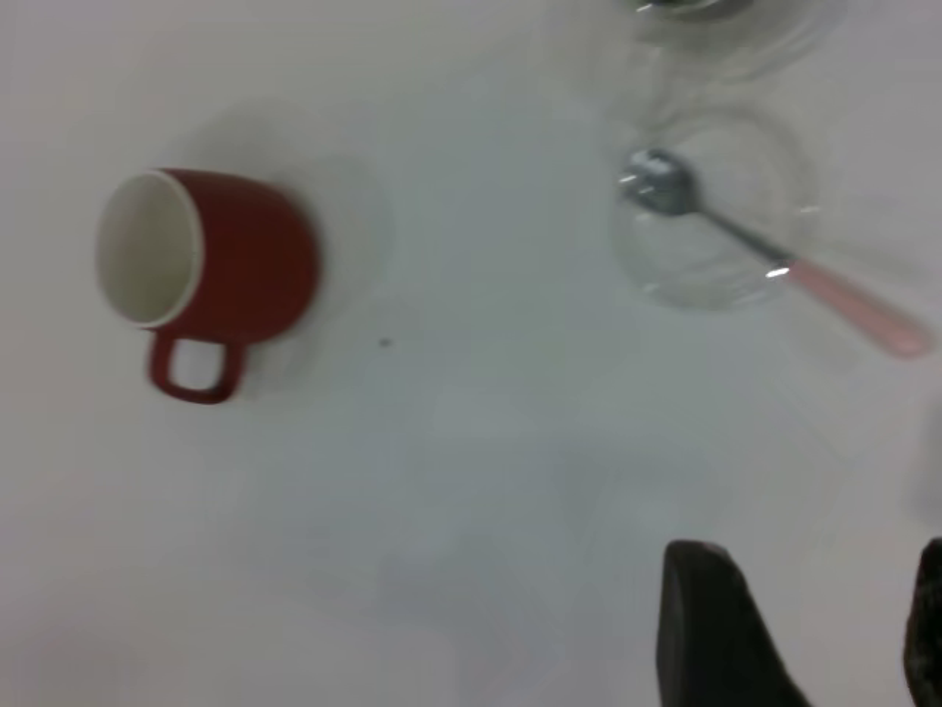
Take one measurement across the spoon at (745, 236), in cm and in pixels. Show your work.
True span ≈ 14.9 cm
Endpoints: (629, 162), (927, 352)
Span in the image = √((927 − 629)² + (352 − 162)²) = 353 px
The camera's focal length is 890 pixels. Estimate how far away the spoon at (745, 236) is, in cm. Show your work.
Distance from the camera = focal length × true span ÷ span in the image = 890 × 14.9 ÷ 353 = 37.6 cm
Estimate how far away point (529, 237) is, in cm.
43.7
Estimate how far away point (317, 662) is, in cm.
50.0
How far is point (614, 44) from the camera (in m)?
0.418
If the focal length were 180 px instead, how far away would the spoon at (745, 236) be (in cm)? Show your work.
Distance from the camera = focal length × true span ÷ span in the image = 180 × 14.9 ÷ 353 = 7.6 cm
